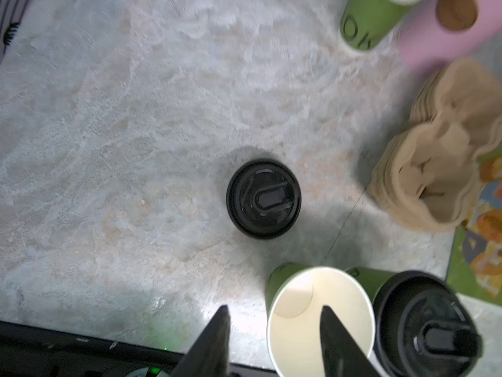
<question>Which is nearer the right edge of the frame, the black lid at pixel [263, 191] or the green cup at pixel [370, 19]? Return JSON.</question>
<answer>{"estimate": "the green cup"}</answer>
<question>Sweeping your gaze down the frame from its upper edge, which would you notice first, the black lid or the green cup? Return JSON.</question>
<answer>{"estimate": "the green cup"}</answer>
<question>To come at the green cup from its side facing the gripper, should you approach it from its right or left, in the camera's view? Return JSON.</question>
<answer>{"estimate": "left"}</answer>
